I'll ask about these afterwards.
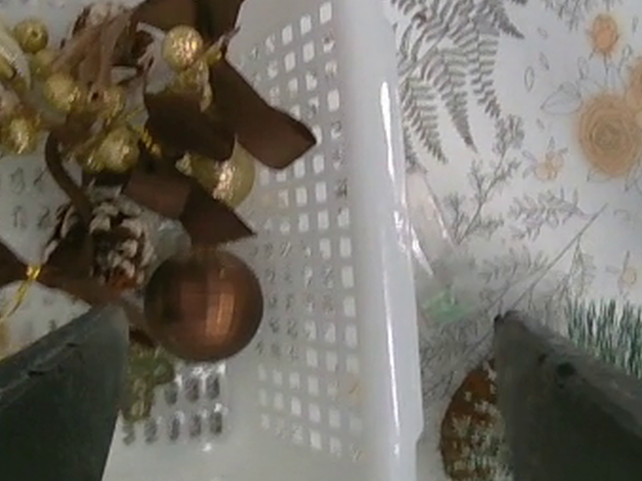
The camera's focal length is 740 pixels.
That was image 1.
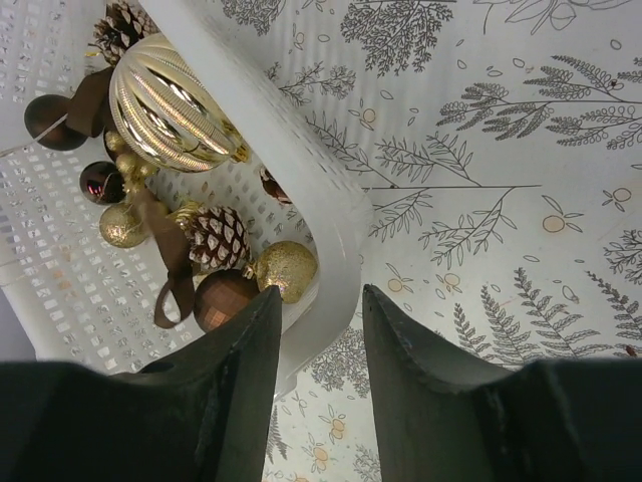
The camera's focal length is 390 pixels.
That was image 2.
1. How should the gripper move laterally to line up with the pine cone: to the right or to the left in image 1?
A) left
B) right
A
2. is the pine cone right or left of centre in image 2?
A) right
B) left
B
